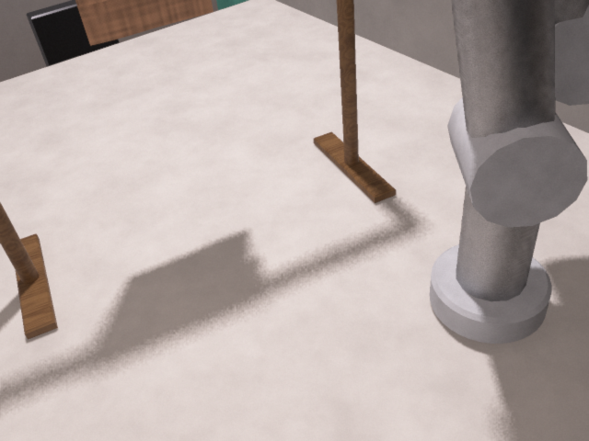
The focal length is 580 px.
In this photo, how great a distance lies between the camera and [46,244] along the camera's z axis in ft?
2.294

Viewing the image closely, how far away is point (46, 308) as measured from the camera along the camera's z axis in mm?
600

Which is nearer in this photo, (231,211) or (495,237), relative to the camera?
(495,237)

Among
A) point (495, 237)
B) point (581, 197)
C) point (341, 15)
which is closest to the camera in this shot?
point (495, 237)

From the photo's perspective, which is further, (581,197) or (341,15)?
(581,197)

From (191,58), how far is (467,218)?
741 mm

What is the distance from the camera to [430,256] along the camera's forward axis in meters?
0.621

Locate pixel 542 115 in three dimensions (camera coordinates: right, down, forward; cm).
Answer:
(17.2, -7.3, 40.4)

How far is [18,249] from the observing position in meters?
0.604

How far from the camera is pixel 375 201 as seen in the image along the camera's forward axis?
0.695 m

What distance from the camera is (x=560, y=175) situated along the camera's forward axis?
41.5cm

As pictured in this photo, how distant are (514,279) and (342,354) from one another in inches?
6.54

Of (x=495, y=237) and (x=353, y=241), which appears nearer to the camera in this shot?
(x=495, y=237)

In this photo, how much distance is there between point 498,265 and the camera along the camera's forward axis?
1.615 ft

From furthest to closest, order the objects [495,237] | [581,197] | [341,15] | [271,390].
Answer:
[581,197] → [341,15] → [271,390] → [495,237]

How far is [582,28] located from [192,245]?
1.458 ft

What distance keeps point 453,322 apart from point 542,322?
82 millimetres

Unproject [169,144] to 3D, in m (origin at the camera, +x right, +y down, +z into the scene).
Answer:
(-0.182, -0.111, 0.850)

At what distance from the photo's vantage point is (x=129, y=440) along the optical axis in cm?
48.8

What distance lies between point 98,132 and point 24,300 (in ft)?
1.185

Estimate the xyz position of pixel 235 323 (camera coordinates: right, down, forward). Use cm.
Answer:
(-5.9, 10.2, 57.5)

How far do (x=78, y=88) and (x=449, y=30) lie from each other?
63.5 centimetres

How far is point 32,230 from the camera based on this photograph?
2.375 feet
